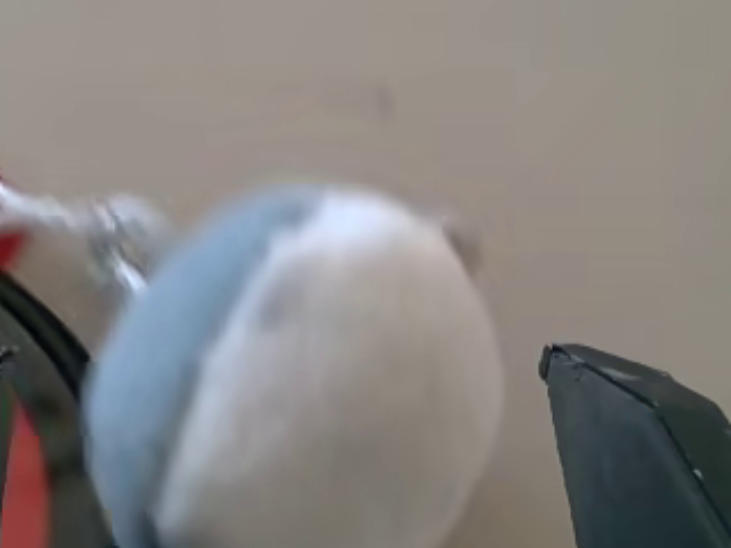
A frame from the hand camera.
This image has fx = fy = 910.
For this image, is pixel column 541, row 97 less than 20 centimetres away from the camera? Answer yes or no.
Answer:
No.
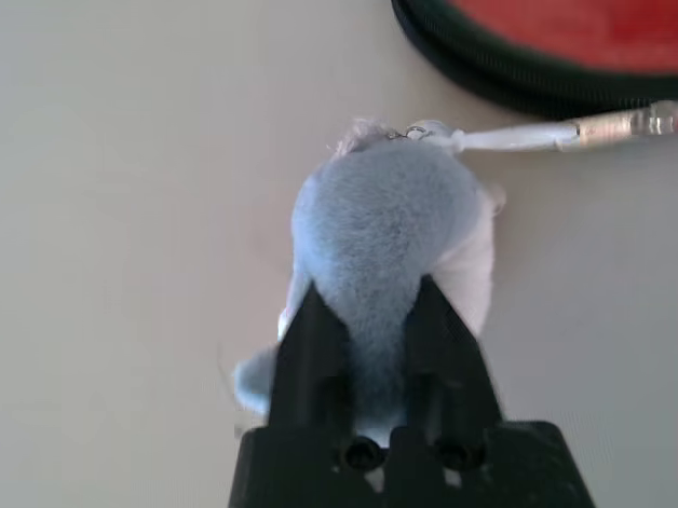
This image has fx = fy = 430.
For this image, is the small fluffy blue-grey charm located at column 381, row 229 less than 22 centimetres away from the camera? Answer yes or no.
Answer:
Yes.
